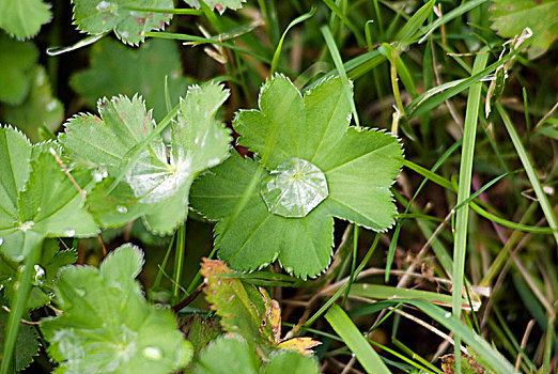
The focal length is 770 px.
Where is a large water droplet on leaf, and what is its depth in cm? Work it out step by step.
Pixel: (294, 188)
Edge pixels: (263, 199), (325, 177)
Apparent size = √((325 − 263)² + (199 − 177)²) = 66 px
Physical size ≈ 1.6 cm
Distance from the camera = focal length × physical size ÷ apparent size = 770 × 1.6 ÷ 66 = 18.7 cm
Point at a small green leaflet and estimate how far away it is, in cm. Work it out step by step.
Pixel: (321, 154)
Edge pixels: (220, 250), (355, 128)
Apparent size = √((355 − 220)² + (250 − 128)²) = 182 px
Physical size ≈ 4.3 cm
Distance from the camera = focal length × physical size ÷ apparent size = 770 × 4.3 ÷ 182 = 18.2 cm
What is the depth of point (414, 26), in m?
0.194
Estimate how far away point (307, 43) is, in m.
0.240
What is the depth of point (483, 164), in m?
0.221
